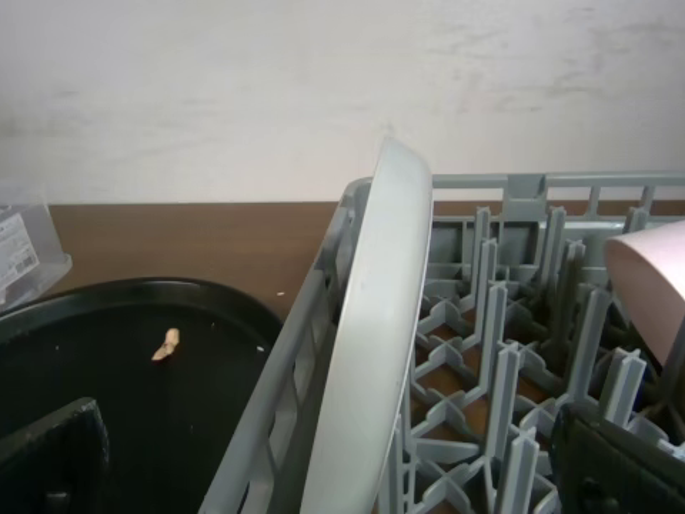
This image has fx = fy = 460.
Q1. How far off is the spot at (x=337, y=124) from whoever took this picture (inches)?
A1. About 23.4 inches

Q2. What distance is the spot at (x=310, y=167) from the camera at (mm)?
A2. About 630 millimeters

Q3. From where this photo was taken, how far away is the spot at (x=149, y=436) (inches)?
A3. About 12.2 inches

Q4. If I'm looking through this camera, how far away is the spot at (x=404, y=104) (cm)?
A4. About 56.7 centimeters

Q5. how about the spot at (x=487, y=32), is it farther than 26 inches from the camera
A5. No

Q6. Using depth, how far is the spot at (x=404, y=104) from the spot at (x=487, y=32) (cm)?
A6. About 11.7 centimeters

